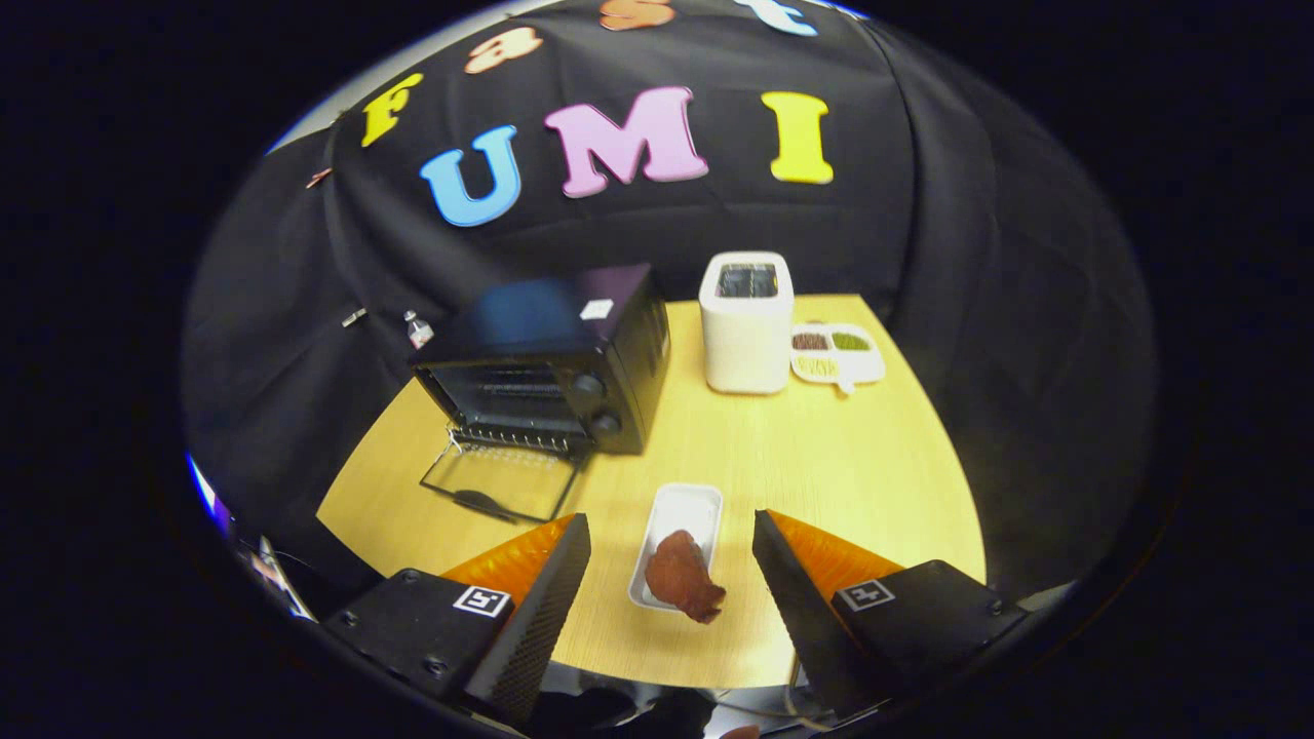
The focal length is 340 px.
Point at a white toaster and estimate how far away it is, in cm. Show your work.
Location: (746, 320)
Edges: (702, 323), (794, 323)
Span in pixels = 794 − 702 = 92 px
Actual span ≈ 11.8 cm
Depth = focal length × actual span / span in pixels = 340 × 11.8 / 92 = 43.6 cm
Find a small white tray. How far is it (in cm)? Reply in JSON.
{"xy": [686, 510], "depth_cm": 34.1}
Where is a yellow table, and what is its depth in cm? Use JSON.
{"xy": [821, 462], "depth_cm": 36.3}
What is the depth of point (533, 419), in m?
0.492
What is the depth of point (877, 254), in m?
0.715
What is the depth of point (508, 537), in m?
0.354
